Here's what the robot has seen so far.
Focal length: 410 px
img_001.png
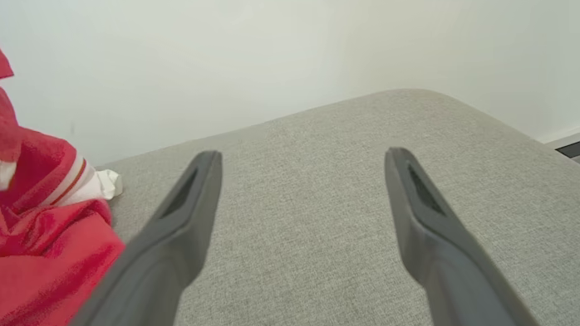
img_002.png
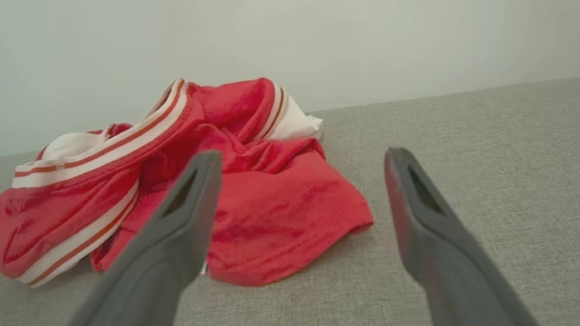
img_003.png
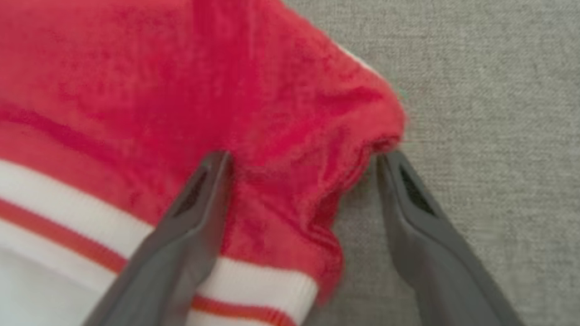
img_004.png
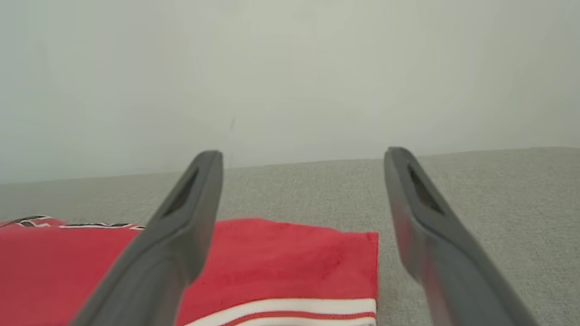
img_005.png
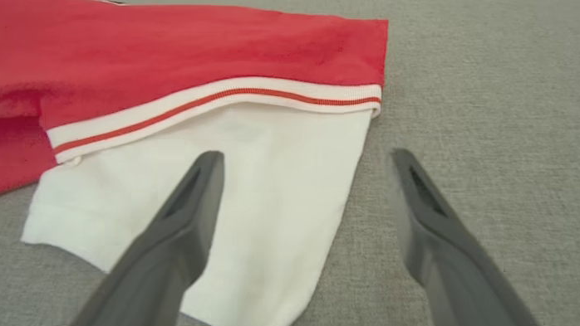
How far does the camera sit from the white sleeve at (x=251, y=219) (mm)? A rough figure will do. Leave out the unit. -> 180
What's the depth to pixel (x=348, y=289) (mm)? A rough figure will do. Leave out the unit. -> 160
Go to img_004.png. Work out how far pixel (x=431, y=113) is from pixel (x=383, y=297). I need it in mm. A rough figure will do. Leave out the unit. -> 396
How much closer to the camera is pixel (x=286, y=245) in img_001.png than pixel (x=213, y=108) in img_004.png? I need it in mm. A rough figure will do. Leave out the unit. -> 354
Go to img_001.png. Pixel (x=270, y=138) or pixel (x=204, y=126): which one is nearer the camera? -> pixel (x=270, y=138)
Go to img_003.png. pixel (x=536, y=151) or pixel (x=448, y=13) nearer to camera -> pixel (x=536, y=151)
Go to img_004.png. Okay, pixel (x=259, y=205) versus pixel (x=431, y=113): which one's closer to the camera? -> pixel (x=259, y=205)
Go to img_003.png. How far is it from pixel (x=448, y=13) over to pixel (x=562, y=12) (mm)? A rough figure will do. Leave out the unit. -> 37
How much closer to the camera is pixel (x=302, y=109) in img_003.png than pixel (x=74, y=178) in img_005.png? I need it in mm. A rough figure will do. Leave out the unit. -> 90
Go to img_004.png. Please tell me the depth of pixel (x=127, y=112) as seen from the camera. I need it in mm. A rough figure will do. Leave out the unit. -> 663
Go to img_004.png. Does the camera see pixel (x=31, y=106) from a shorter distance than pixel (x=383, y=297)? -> No.
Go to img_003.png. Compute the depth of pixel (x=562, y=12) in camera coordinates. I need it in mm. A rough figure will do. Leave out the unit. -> 128
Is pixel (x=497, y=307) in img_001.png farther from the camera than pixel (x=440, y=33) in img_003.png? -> No.
